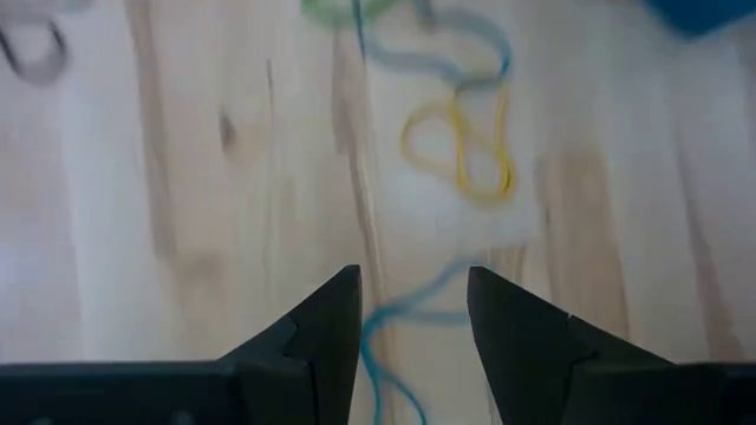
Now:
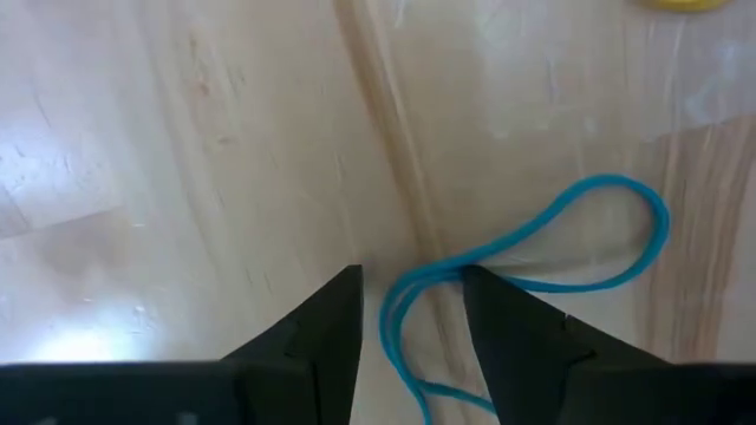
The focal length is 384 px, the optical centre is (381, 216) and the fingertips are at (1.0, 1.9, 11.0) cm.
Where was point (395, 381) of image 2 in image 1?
[361, 372]
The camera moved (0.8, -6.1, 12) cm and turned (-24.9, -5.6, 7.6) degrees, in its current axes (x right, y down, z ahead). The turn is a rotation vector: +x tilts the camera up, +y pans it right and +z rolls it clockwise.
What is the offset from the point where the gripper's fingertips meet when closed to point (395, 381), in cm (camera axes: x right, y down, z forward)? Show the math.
Match in image 1: (361, 372)
Lens distortion: small
With the camera's turn undone = (361, 372) rotated by (24.9, 5.6, -7.6) degrees = (408, 196)
Shift in y = 196 − 381 = -185 px
Pixels from centre = 196 − 216 = -20 px
Depth = (focal length × move down − pixels from centre × move ahead) / shift = (384 × (-6.1) − (-20) × 12) / (-185) = (-2342.4 − (-240)) / (-185) = -2102.4 / (-185) = 11.4 cm
Right of the camera = (x − centre x) × depth / focal length = (395 − 381) × 11.4 / 384 = 0.4 cm
Down from the camera = (y − centre y) × depth / focal length = (381 − 216) × 11.4 / 384 = 4.9 cm
Offset = (right, down, depth) − fingertips = (0.4, 4.9, 11.4) − (1.0, 1.9, 11.0) = (-0.6, 3.0, 0.4) cm
Between the fingers? no
